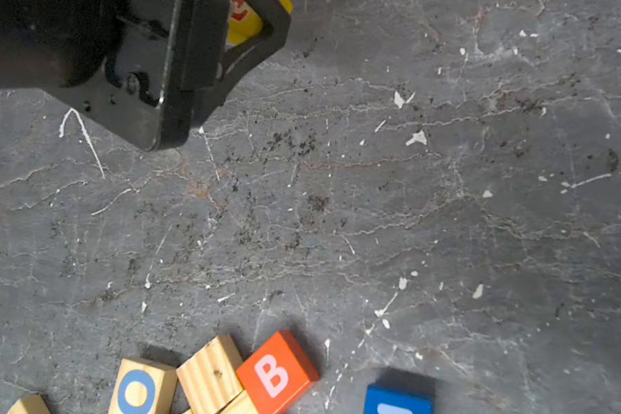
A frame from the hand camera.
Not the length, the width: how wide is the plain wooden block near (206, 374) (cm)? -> The real-world width of the plain wooden block near (206, 374) is close to 3.4 cm.
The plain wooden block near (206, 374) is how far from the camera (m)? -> The camera is separated from the plain wooden block near (206, 374) by 0.240 m.
